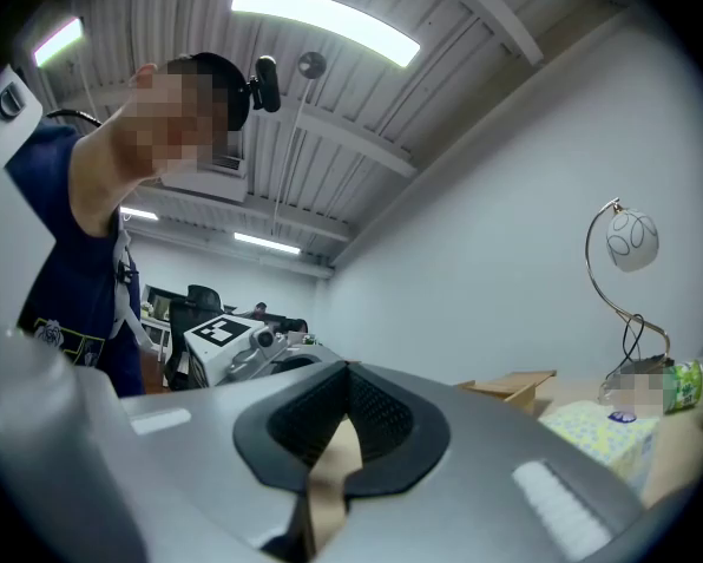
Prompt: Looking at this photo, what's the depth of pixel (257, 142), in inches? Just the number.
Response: 70.3

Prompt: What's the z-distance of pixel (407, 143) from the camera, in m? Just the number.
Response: 1.802

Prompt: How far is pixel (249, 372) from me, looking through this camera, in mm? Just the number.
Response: 147

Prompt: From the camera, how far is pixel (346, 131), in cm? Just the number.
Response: 151.0

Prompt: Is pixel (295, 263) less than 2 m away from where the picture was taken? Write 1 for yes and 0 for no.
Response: 0

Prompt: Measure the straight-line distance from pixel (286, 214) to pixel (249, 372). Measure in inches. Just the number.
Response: 128.6

